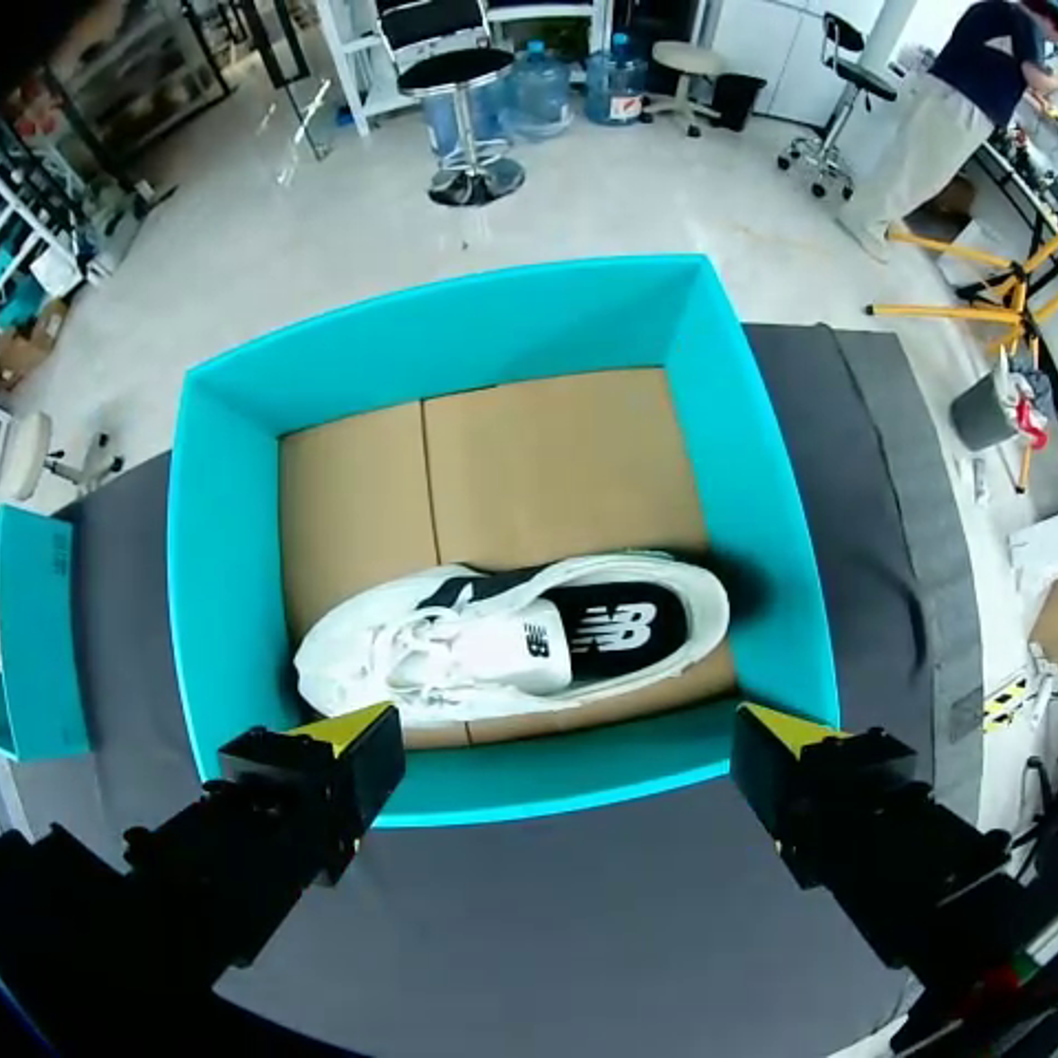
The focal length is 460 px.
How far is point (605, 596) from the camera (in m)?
0.287
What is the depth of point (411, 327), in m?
0.268
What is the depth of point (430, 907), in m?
0.299
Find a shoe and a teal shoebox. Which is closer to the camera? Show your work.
Shoe: pixel (450, 644), depth ≈ 25.7 cm
Teal shoebox: pixel (571, 318), depth ≈ 29.5 cm
Compare the depths: 25.7 < 29.5
Closer: shoe
